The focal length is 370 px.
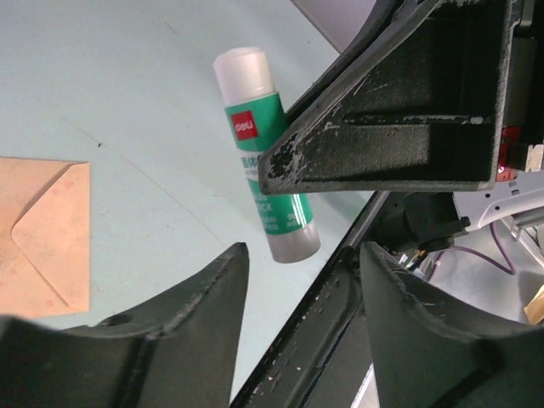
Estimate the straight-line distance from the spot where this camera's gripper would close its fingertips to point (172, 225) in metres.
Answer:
0.32

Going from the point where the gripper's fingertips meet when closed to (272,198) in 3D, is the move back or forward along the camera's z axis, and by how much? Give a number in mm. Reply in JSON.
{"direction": "back", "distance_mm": 19}

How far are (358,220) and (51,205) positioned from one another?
0.40 metres

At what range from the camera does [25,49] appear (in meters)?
0.44

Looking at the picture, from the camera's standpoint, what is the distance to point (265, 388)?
0.42 metres

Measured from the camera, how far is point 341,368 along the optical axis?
0.46 m

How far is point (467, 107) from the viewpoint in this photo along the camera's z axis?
11.9cm

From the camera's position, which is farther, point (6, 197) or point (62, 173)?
point (62, 173)

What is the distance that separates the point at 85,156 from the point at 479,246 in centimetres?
66.0

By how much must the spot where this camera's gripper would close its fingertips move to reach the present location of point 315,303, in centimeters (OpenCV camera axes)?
(4.6, 11.2, 33.3)

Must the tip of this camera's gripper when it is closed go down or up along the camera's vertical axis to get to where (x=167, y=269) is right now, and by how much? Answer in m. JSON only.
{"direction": "down", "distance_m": 0.054}

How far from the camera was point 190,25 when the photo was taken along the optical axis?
0.55m

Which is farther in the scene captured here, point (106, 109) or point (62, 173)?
point (106, 109)

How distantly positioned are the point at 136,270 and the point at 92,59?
0.27 m

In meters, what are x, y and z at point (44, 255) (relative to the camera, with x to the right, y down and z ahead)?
(-0.222, 0.051, 0.380)

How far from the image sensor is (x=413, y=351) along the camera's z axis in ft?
0.24

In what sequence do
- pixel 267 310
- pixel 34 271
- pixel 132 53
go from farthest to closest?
pixel 132 53 → pixel 267 310 → pixel 34 271

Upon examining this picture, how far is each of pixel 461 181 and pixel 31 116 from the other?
449 millimetres

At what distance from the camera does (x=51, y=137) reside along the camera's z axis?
0.42m

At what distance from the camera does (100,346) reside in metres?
0.05

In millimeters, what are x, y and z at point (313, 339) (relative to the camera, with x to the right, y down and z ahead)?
(53, 173, 463)

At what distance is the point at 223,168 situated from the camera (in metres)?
0.49

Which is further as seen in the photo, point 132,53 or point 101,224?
point 132,53

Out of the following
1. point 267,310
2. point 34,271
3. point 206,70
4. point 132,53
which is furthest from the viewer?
point 206,70

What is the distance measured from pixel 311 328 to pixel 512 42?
0.42 m

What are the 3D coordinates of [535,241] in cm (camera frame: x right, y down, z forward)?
(57.3, 8.2, 73.7)

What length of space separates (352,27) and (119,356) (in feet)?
2.54
